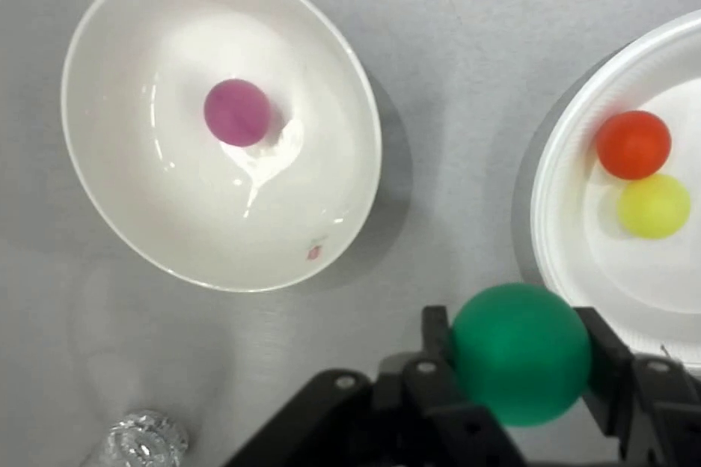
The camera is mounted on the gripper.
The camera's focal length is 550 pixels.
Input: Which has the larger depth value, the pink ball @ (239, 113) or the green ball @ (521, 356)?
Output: pink ball
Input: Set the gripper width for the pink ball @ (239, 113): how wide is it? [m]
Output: 0.039
